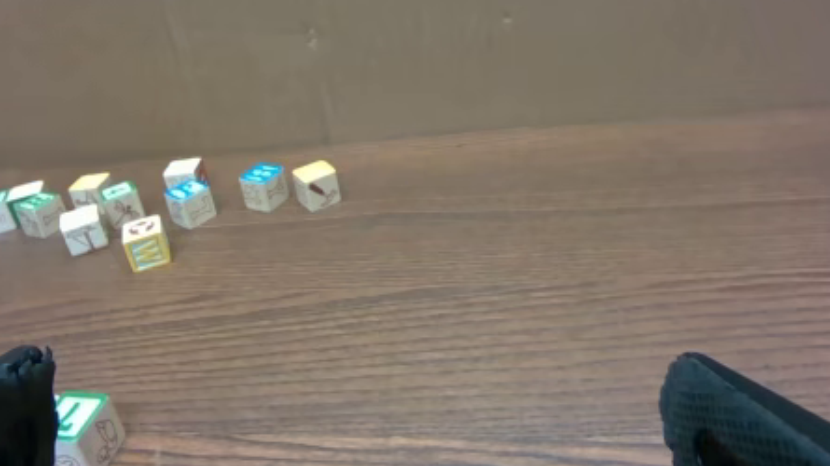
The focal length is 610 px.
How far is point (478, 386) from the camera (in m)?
0.323
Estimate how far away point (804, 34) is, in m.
0.542
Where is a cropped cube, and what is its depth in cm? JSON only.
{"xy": [263, 183], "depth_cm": 53.0}
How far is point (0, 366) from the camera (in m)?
0.084
